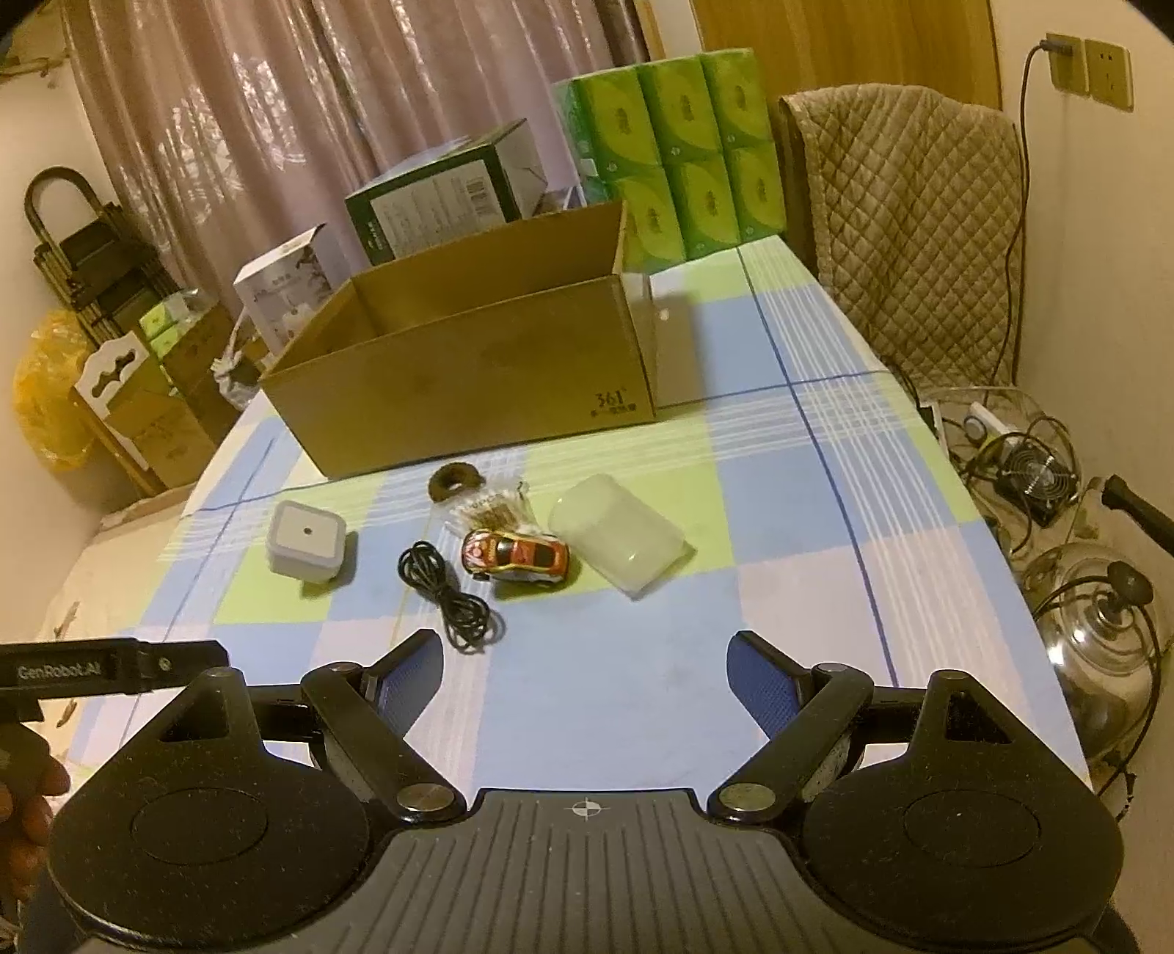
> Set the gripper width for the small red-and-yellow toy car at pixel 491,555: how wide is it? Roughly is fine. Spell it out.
One inch.
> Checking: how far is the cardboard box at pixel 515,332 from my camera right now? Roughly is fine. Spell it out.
Fifteen inches.
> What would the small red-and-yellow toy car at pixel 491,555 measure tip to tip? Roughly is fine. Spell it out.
Three inches.
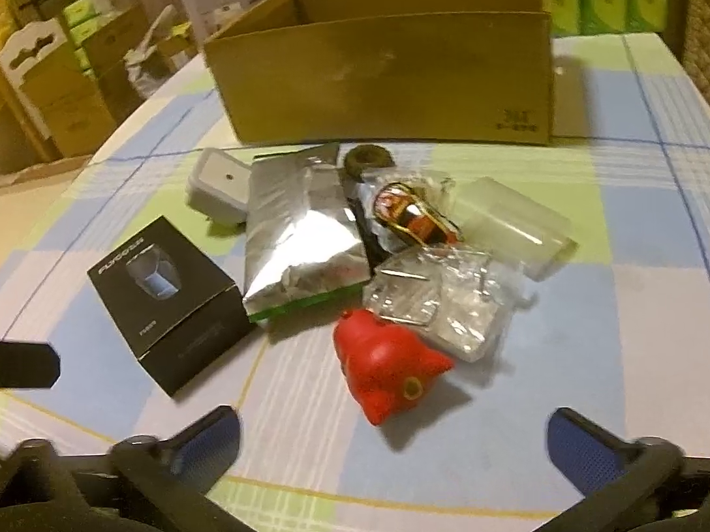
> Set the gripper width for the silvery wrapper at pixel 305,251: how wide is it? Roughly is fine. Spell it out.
Three inches.
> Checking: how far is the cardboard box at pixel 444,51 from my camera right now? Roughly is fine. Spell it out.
Fifteen inches.
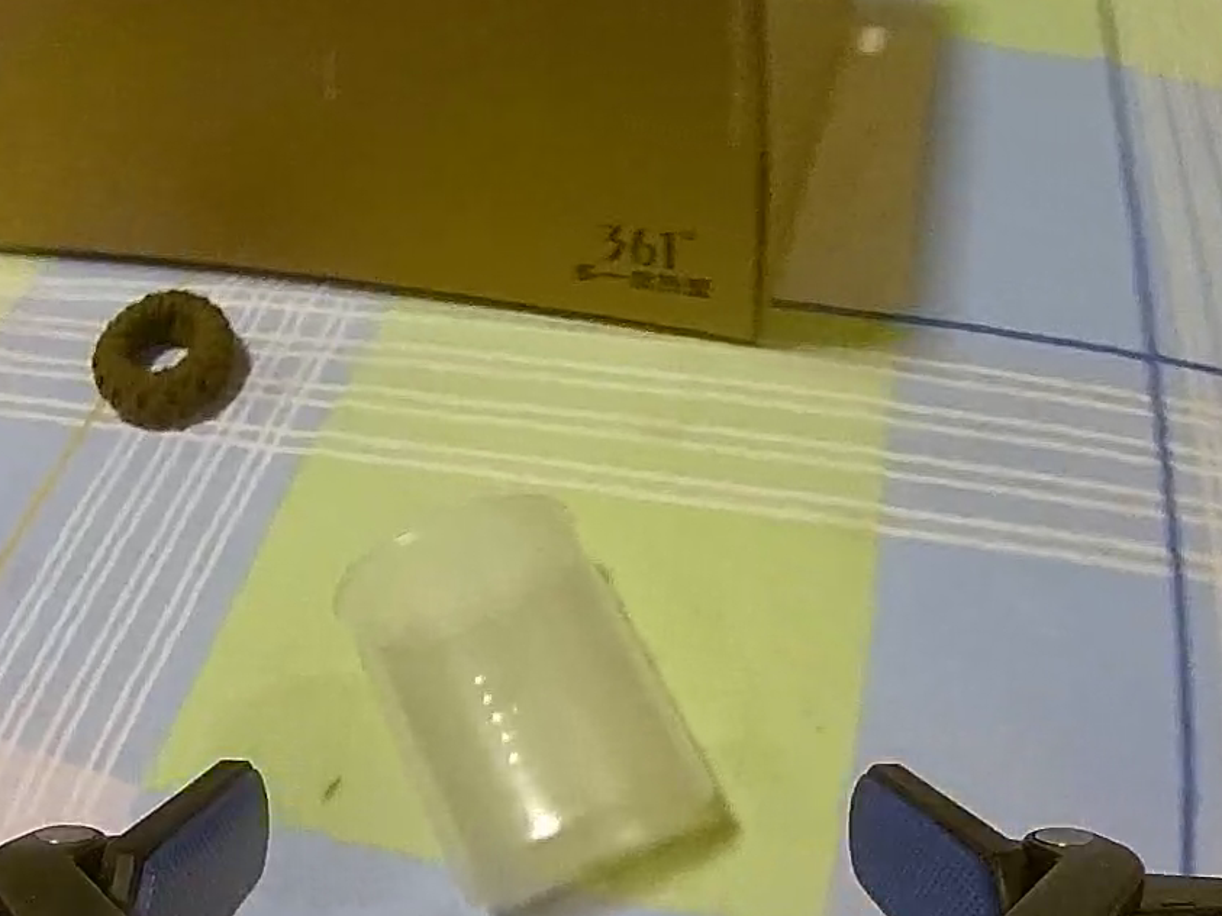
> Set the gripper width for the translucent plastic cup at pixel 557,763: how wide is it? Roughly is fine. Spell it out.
Two inches.
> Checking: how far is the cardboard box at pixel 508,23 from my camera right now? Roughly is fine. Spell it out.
Nine inches.
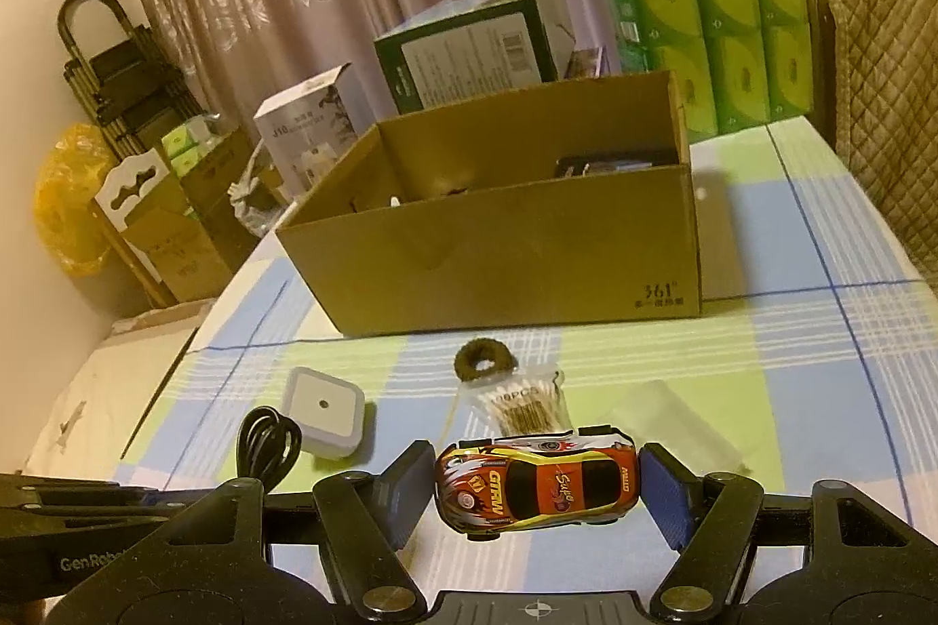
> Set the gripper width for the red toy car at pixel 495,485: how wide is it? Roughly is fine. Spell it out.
One inch.
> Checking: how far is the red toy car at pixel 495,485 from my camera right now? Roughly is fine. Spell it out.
Five inches.
